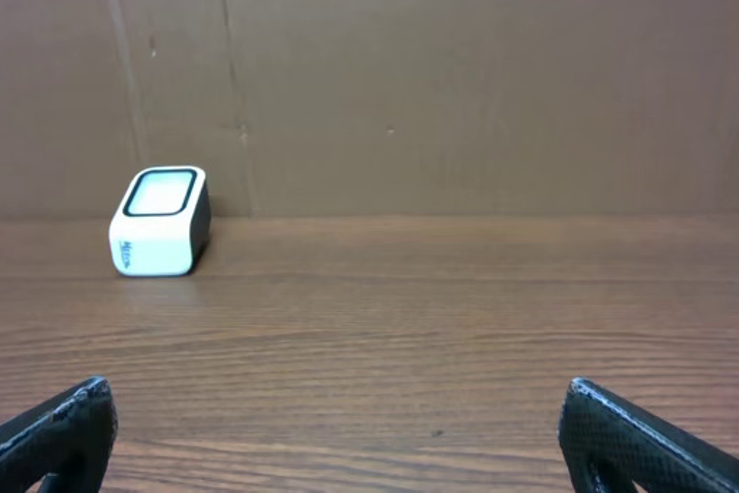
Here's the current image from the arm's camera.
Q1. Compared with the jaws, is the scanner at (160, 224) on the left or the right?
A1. Hmm, left.

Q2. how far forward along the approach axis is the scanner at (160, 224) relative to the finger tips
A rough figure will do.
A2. Still 0.38 metres.

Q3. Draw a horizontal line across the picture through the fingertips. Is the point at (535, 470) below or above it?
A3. In the picture, the point at (535, 470) is below the fingertips.

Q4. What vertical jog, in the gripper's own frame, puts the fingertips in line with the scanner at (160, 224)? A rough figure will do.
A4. Move 0.13 metres down.

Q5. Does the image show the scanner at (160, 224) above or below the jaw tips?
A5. In the image, the scanner at (160, 224) is above the jaw tips.

